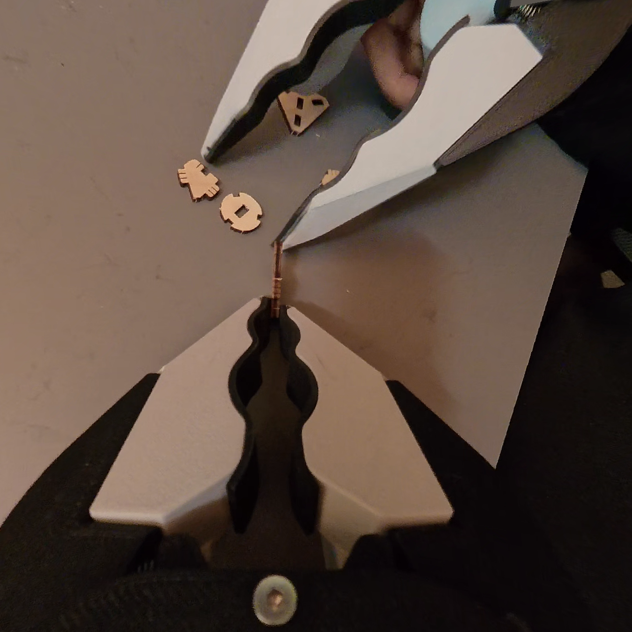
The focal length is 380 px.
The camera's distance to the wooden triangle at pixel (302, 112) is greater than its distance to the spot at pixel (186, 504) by 13 centimetres.
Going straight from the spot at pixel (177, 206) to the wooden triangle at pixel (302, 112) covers 8 centimetres.
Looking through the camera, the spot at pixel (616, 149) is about 28 centimetres away.
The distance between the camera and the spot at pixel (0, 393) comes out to 11 centimetres.
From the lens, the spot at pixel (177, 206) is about 15 centimetres away.
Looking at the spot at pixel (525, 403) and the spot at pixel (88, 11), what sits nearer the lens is the spot at pixel (88, 11).
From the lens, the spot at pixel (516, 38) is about 13 centimetres away.
